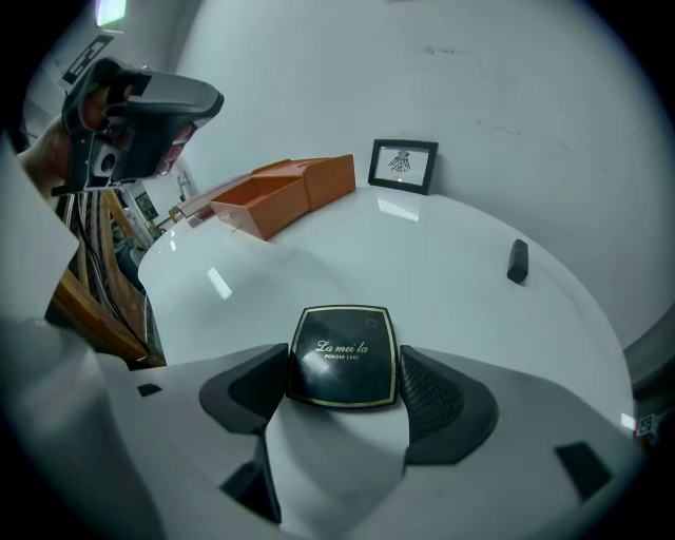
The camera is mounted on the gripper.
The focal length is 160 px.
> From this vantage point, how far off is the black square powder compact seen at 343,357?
85 mm
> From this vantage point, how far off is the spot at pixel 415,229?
216 mm
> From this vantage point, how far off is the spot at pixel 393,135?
301 mm
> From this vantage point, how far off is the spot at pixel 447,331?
110 mm
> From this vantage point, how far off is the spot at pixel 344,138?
374 mm
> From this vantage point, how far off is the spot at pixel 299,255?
200 mm
